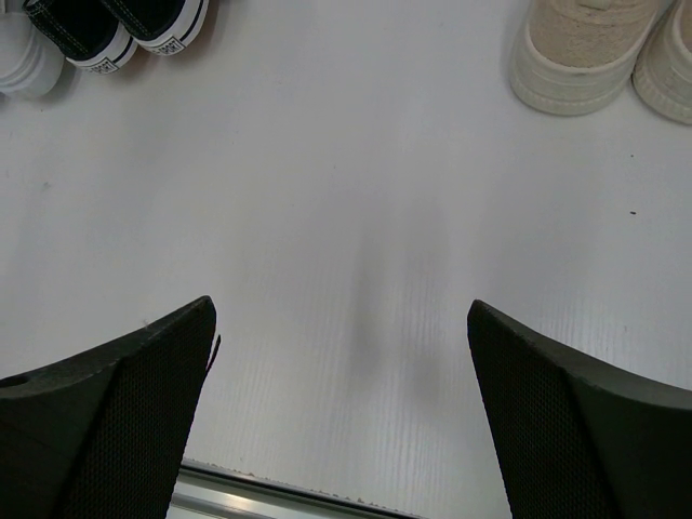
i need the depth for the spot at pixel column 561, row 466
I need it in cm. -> 8.5
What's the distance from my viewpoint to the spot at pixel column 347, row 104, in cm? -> 34.1
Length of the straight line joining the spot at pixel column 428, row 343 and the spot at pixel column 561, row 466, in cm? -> 20.9
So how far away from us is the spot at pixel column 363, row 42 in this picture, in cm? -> 34.7
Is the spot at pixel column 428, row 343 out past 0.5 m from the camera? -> no
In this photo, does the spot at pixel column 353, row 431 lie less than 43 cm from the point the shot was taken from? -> yes
